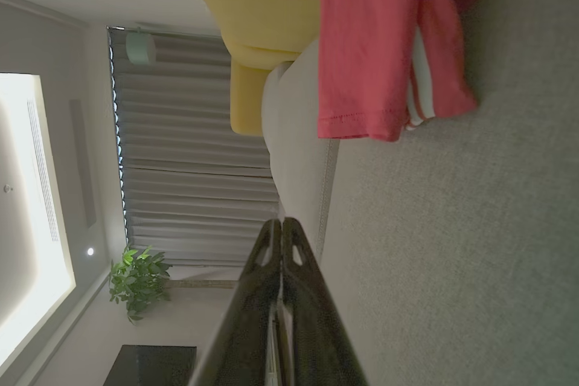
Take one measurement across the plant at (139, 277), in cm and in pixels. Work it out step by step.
Real size ≈ 73.5 cm
Edge pixels: (137, 320), (141, 254)
Apparent size = √((141 - 137)² + (320 - 254)²) = 66 px
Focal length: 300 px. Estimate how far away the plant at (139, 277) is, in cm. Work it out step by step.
Distance = focal length × real size / apparent size = 300 × 73.5 / 66 = 334.1 cm
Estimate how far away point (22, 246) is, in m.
2.592
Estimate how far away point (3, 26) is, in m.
2.167
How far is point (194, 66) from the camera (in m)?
3.378
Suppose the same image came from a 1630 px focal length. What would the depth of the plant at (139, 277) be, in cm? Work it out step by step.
Distance = focal length × real size / apparent size = 1630 × 73.5 / 66 = 1815.2 cm
